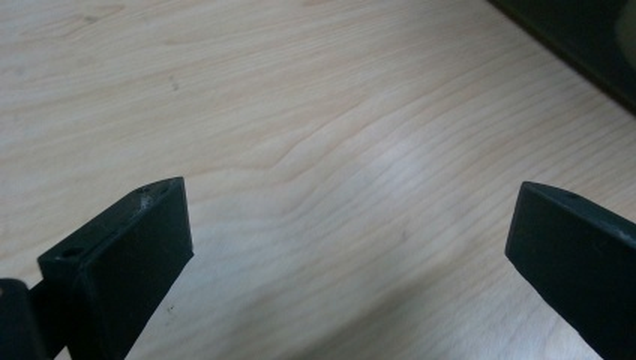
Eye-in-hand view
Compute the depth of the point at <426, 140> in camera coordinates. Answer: 159 millimetres
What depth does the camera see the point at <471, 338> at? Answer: 116 millimetres
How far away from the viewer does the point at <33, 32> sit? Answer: 201 millimetres
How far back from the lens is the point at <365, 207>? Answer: 141 millimetres
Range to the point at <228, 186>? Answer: 146 millimetres
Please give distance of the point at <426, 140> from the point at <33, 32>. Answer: 244 millimetres
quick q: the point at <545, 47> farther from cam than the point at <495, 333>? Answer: yes
